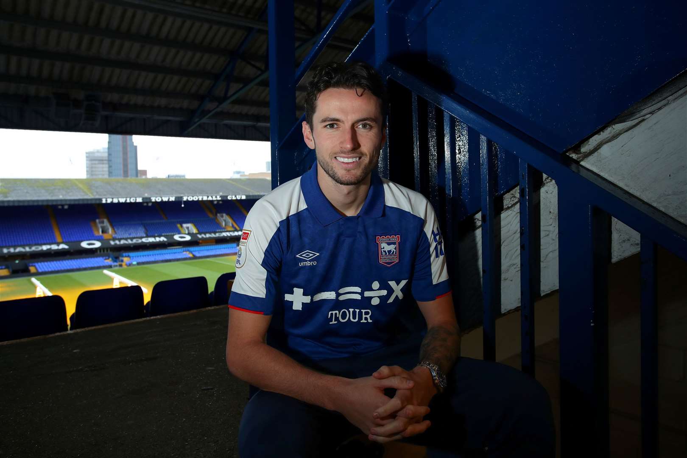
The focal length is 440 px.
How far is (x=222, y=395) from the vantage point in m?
2.69

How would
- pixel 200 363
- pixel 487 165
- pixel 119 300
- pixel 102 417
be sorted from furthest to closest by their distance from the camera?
pixel 119 300
pixel 200 363
pixel 102 417
pixel 487 165

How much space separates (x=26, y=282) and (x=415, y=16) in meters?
21.1

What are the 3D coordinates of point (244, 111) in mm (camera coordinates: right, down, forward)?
(-3694, -4375, 16516)

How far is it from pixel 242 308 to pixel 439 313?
0.84m

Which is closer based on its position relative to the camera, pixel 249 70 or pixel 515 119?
pixel 515 119

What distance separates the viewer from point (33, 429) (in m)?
2.30

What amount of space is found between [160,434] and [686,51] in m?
2.70

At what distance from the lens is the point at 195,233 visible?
90.0ft

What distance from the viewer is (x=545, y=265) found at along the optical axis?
212 centimetres

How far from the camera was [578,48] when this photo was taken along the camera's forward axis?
1.66 m

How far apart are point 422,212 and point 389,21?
0.98 metres

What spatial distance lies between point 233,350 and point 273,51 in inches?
101

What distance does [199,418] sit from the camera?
2391 millimetres

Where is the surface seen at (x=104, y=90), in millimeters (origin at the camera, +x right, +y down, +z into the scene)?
(-7039, -4084, 13016)

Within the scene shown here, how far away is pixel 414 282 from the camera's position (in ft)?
6.49

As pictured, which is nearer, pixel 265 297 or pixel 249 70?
pixel 265 297

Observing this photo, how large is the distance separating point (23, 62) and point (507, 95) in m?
13.3

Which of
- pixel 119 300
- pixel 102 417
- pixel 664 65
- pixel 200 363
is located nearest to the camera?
pixel 664 65

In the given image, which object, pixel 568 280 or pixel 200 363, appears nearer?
pixel 568 280

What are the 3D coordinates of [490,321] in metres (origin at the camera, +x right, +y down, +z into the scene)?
(0.64, 0.40, 1.93)

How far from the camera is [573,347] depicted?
1569 mm

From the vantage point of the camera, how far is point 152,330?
4195mm
